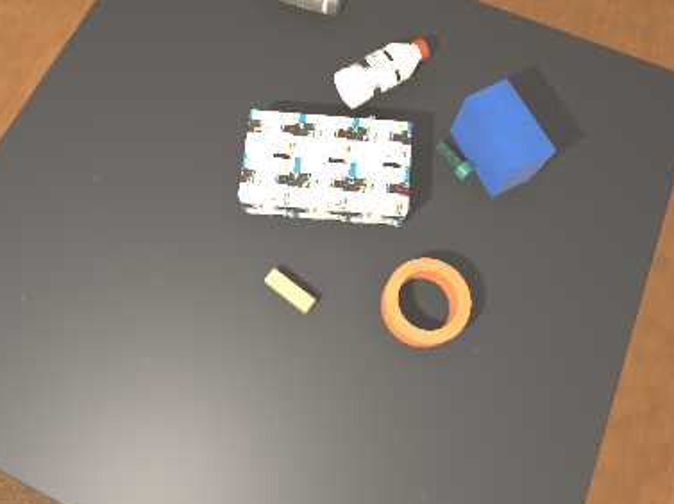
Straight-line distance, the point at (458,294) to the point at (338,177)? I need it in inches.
8 inches

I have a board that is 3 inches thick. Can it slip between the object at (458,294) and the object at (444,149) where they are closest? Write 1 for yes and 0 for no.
1

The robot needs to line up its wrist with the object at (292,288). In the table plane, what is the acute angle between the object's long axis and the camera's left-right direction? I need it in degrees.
37 degrees

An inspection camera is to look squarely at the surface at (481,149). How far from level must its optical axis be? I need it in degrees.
0 degrees

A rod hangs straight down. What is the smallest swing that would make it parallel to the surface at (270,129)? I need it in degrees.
90 degrees

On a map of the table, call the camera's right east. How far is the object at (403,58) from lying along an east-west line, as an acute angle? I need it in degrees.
32 degrees

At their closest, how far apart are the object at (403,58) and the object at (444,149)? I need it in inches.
4 inches

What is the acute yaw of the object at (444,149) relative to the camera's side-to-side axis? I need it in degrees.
50 degrees

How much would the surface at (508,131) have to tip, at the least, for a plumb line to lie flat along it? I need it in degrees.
90 degrees

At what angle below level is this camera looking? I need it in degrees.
76 degrees

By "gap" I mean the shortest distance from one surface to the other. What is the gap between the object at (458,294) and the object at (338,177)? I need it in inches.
2 inches

